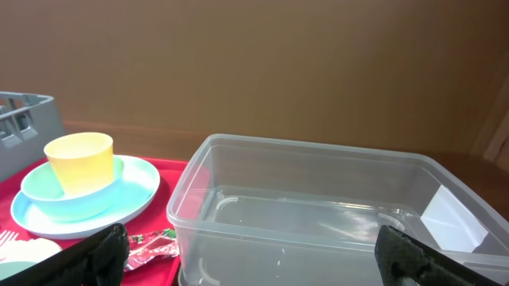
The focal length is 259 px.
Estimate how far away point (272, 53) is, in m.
0.55
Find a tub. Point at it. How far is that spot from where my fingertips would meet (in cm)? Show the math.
Where the fingertips would meet: at (251, 236), depth ≈ 9.5 cm
Tub: at (318, 155), depth ≈ 35.8 cm
Ahead = object depth − fingertip depth = 35.8 − 9.5 = 26.3 cm
Right of the fingertips ≈ 9.2 cm
Down from the fingertips ≈ -1.6 cm
Total distance = √(ahead² + right² + down²) = √(26.3² + 9.2² + (-1.6)²) = 27.9 cm
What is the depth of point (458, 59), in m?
0.53
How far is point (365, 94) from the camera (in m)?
0.57
